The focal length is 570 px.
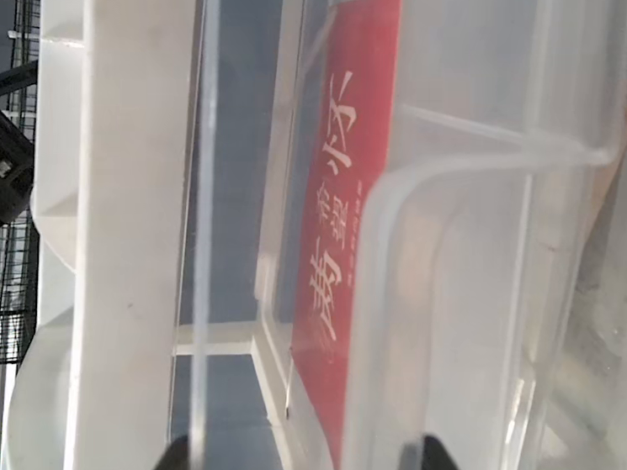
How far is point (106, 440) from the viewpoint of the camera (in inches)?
7.24

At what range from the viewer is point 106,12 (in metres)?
0.150

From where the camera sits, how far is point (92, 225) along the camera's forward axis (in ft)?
0.545

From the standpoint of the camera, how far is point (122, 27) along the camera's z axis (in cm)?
15.2

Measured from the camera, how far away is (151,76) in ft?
0.517

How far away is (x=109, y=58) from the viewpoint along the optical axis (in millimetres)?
154

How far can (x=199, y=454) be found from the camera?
95 millimetres

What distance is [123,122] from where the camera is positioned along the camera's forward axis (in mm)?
160
